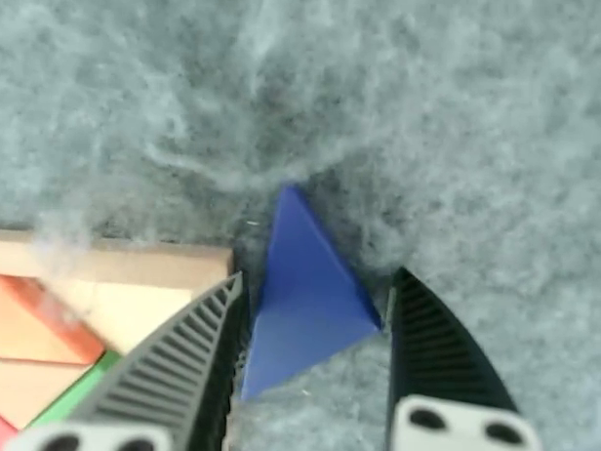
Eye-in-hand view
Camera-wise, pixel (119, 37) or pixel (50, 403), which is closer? pixel (119, 37)
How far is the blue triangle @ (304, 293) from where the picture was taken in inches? 4
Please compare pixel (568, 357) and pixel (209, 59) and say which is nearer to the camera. pixel (209, 59)
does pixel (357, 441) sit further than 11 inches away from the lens No.
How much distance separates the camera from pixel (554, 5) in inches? 4
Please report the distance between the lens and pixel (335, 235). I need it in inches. 4
